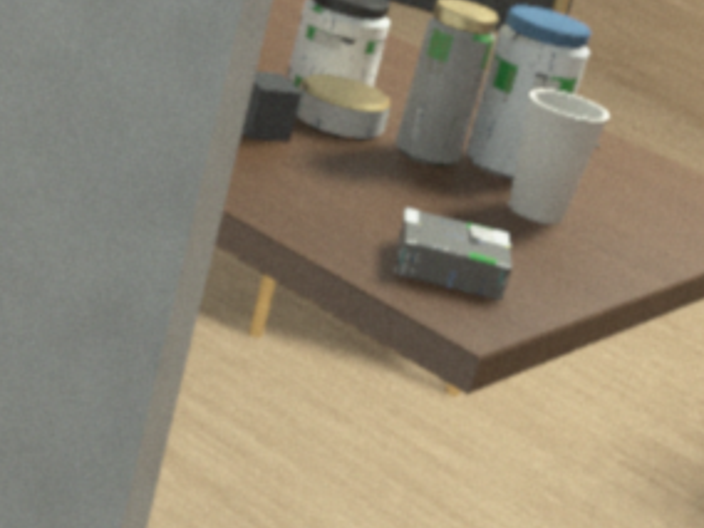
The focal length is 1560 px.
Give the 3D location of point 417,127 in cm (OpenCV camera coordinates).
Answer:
(5.8, -12.1, 138.3)

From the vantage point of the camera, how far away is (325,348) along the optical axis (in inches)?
116.00

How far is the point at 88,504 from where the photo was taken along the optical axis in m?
0.81

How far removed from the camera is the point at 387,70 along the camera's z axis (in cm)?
165.1

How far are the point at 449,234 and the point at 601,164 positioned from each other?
1.322 ft

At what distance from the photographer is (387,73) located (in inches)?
64.67

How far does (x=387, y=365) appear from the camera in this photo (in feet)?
9.66

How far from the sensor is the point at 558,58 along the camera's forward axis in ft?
4.49

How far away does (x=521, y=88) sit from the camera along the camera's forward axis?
1.38 metres

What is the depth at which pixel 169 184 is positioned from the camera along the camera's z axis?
2.411 ft

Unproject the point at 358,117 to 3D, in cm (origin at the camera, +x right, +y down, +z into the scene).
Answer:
(0.6, -13.1, 139.4)

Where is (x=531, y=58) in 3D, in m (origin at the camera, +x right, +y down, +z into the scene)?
(0.158, -0.181, 1.369)

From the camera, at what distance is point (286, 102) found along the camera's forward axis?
133.8 centimetres
